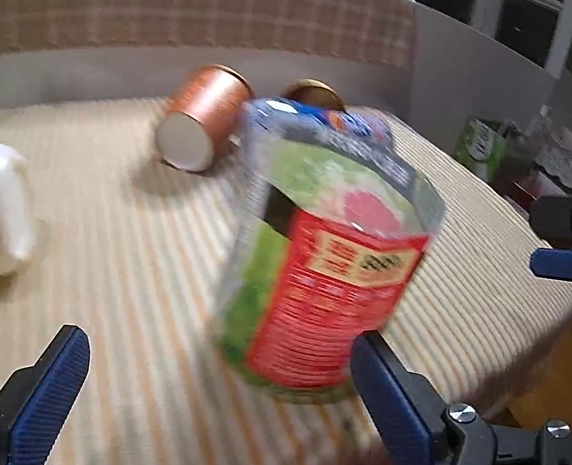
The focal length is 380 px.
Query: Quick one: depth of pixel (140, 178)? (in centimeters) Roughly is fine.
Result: 28 cm from the camera.
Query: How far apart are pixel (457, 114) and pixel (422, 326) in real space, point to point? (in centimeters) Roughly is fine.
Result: Roughly 70 cm in a straight line.
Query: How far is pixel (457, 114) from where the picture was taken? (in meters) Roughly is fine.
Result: Roughly 0.77 m from the viewpoint.
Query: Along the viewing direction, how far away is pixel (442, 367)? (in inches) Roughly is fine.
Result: Its depth is about 8 in.
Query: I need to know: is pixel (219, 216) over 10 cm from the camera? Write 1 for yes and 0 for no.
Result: 1
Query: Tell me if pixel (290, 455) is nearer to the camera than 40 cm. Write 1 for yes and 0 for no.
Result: 1
